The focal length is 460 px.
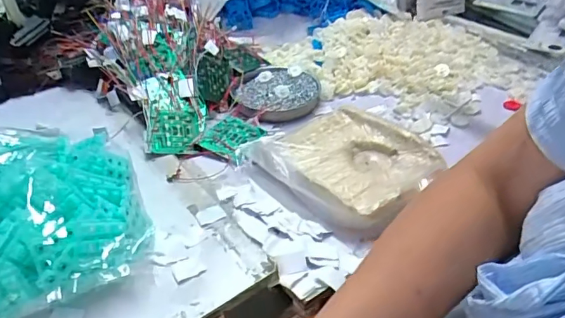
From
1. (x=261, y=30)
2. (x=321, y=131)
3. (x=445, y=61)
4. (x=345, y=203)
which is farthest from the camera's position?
(x=261, y=30)

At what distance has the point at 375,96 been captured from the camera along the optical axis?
718 millimetres

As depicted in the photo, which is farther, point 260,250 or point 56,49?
point 56,49

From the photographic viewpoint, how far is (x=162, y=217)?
1.607ft

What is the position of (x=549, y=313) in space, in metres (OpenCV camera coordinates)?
(0.142, 0.082, 0.247)

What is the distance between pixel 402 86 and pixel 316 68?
0.139 m

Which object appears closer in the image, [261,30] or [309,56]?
[309,56]

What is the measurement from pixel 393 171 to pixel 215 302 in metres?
0.251

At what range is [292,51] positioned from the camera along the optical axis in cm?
82.8

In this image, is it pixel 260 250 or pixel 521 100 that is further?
pixel 521 100

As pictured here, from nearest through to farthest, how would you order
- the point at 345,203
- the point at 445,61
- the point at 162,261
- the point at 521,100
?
the point at 162,261 < the point at 345,203 < the point at 521,100 < the point at 445,61

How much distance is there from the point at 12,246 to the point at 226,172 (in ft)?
0.800

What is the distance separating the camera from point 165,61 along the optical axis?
2.208ft

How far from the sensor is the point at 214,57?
27.61 inches

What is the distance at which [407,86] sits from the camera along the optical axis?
0.714 metres

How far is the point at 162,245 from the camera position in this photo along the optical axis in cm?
45.8

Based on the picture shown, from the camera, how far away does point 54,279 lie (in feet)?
1.243

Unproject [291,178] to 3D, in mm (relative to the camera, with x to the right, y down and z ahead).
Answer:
(10, 21, 514)

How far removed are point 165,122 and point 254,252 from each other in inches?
9.93

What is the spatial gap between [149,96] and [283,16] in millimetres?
458

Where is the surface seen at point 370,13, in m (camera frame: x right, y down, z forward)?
(0.163, -0.272, 0.857)

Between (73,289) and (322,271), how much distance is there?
222 mm

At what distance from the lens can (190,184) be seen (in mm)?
540
